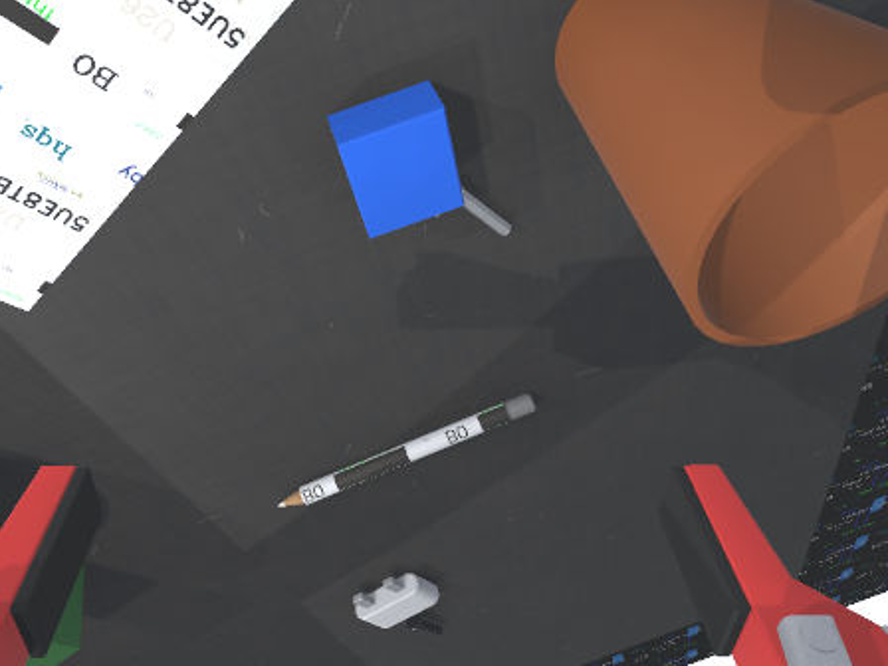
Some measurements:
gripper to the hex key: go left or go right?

right

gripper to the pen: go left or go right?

right

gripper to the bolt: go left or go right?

right

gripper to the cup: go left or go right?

right

